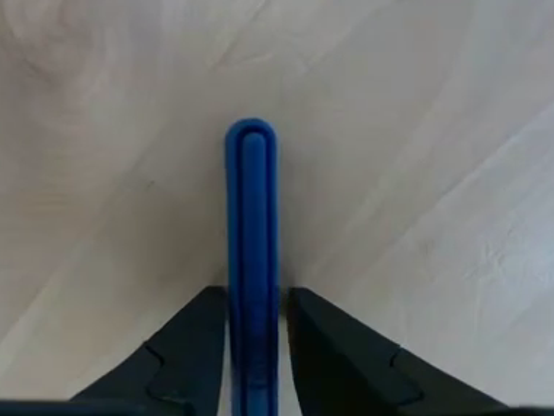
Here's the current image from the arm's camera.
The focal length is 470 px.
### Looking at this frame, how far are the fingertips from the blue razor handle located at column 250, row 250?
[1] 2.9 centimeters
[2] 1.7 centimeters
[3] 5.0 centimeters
[2] 1.7 centimeters

